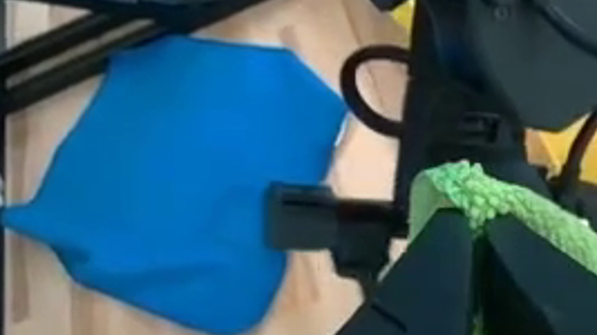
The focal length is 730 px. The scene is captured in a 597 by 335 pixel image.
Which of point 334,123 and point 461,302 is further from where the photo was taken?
point 334,123

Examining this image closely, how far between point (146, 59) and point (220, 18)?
85 millimetres

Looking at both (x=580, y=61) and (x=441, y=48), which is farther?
(x=441, y=48)

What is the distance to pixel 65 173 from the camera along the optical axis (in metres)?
0.74

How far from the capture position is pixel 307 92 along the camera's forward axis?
2.228 ft

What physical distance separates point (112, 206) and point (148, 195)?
0.114 ft

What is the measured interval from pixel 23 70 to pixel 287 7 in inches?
11.49

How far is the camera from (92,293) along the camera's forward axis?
665mm

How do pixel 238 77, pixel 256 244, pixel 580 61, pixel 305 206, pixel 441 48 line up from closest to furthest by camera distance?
1. pixel 580 61
2. pixel 441 48
3. pixel 305 206
4. pixel 256 244
5. pixel 238 77

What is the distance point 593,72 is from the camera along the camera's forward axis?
0.25 m

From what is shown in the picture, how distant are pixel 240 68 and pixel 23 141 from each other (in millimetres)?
239

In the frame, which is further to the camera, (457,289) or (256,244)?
(256,244)

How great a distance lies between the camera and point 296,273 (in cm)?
59.9

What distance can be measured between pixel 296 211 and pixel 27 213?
0.45m

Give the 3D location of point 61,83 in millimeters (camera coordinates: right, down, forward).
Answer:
(-242, -89, 804)

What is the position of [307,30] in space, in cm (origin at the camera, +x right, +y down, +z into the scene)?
(1.0, -13.5, 72.0)

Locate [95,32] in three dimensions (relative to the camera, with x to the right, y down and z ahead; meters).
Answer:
(-0.210, -0.144, 0.805)

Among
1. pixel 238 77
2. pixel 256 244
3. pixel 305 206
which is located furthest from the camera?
pixel 238 77

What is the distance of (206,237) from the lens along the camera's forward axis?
64.5 cm

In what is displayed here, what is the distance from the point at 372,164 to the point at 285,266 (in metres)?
0.11

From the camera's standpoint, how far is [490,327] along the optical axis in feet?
0.30

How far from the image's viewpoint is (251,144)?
2.216 feet

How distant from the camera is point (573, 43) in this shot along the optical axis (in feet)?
0.82
